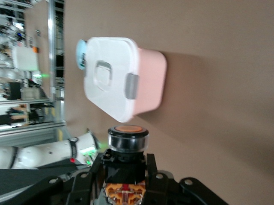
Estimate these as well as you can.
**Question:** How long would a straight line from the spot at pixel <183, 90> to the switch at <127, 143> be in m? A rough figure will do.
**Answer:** My estimate is 0.39 metres.

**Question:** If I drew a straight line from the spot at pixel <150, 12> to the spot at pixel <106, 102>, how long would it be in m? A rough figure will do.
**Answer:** Roughly 0.34 metres in a straight line.

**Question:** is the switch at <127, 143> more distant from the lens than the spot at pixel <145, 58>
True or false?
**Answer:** False.

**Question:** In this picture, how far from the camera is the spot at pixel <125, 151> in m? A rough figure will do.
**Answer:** I'd say 0.13 metres.

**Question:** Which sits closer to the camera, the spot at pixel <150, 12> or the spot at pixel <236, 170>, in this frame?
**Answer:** The spot at pixel <236, 170> is nearer.

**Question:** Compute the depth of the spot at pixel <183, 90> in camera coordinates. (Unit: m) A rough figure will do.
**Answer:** The depth is 0.48 metres.

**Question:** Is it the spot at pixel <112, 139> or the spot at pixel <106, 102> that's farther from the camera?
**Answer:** That's the spot at pixel <106, 102>.

